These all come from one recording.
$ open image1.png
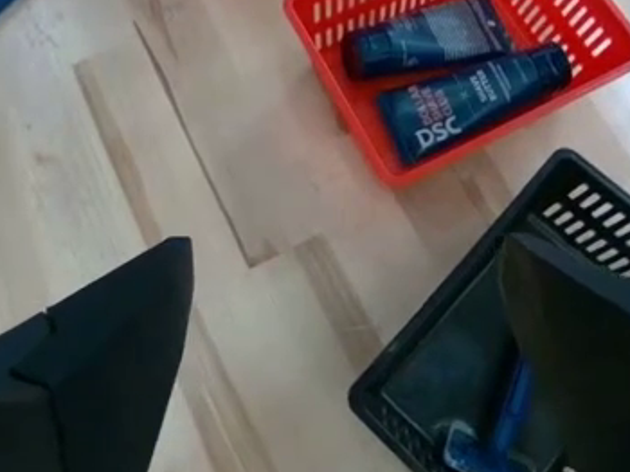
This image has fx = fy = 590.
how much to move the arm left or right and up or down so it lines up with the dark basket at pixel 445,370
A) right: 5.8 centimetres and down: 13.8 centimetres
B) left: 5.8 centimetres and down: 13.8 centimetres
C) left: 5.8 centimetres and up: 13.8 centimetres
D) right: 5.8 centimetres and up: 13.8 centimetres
A
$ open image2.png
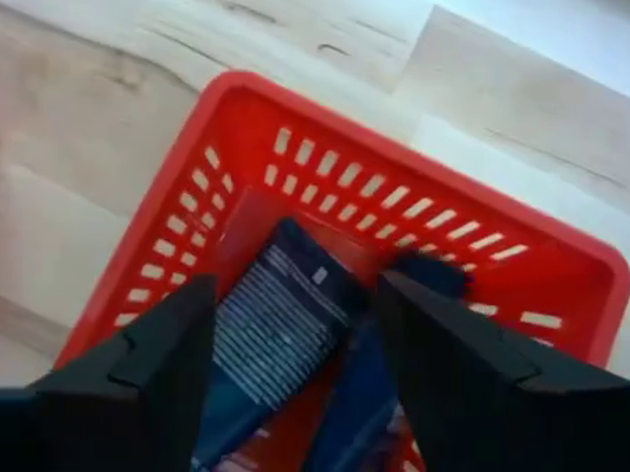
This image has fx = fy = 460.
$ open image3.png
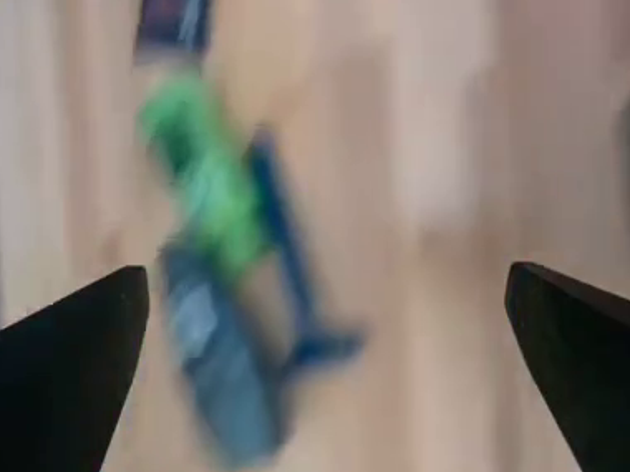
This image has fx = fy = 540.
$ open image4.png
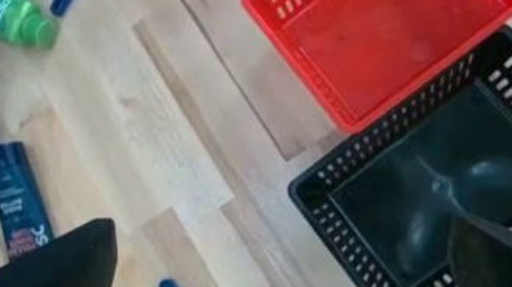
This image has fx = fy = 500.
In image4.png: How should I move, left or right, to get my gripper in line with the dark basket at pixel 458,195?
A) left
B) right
B
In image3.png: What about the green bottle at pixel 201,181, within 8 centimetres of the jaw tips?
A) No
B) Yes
A
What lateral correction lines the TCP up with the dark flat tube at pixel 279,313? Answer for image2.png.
Left: 0.5 centimetres.
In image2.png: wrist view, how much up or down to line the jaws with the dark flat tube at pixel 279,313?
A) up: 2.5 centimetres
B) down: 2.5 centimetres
B
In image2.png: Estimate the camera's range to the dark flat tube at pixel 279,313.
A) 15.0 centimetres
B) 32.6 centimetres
A
